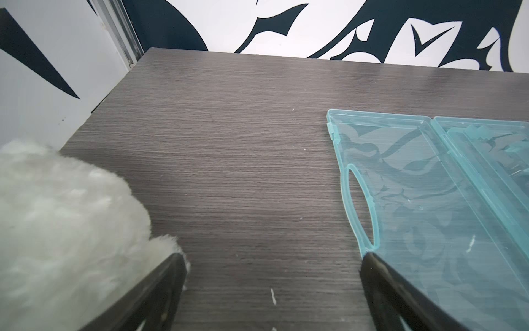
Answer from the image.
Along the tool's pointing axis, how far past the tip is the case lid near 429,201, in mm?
92 millimeters

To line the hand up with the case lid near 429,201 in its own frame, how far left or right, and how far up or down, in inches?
Right 6.7 inches, down 1.4 inches

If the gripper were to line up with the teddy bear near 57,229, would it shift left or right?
Left

